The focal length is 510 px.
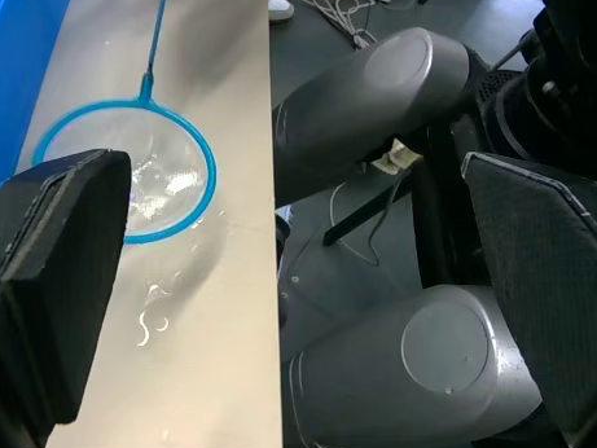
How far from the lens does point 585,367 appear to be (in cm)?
7.0

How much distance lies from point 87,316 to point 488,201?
72mm

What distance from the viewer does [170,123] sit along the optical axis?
0.251 meters

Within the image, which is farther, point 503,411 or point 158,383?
point 503,411

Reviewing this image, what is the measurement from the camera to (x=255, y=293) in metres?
0.232

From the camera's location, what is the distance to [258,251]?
242 millimetres

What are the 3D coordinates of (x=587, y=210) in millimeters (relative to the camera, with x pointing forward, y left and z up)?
(71, -39, 2)

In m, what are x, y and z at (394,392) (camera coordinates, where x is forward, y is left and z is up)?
(0.363, -0.066, -0.117)

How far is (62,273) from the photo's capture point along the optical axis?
0.209 feet

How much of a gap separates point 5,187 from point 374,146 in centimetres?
43.6

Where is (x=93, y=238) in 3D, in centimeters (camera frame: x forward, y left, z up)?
(7.5, 3.1, -0.2)

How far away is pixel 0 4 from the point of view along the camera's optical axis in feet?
0.629

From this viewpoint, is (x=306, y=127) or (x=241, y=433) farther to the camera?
(x=306, y=127)

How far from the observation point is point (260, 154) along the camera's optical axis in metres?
0.272

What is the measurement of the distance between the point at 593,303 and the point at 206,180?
0.190 metres

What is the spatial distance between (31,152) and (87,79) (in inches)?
2.11

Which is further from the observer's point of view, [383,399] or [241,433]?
[383,399]

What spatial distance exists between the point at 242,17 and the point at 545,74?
0.666 feet

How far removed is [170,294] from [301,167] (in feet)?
1.013

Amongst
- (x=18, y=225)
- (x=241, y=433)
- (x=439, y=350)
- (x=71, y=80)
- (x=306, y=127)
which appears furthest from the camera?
(x=306, y=127)

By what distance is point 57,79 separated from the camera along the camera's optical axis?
0.879ft

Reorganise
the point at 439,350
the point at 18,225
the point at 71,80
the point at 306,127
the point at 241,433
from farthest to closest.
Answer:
the point at 306,127 > the point at 439,350 > the point at 71,80 > the point at 241,433 > the point at 18,225

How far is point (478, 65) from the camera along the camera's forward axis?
0.439m
